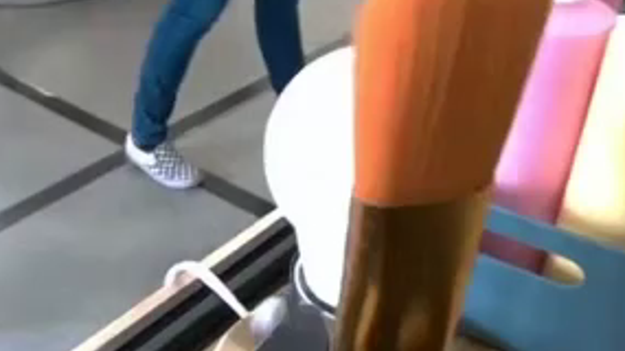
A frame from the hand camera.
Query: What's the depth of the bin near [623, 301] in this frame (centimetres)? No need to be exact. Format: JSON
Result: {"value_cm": 25}
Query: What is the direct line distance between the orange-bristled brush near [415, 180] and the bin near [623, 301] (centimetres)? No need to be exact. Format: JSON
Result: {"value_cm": 22}
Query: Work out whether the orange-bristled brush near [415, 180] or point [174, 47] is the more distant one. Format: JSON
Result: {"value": "point [174, 47]"}
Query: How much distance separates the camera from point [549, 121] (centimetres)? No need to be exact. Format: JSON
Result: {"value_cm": 26}
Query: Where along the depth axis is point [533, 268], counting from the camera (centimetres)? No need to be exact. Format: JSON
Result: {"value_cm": 28}
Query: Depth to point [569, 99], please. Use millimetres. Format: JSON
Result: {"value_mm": 257}
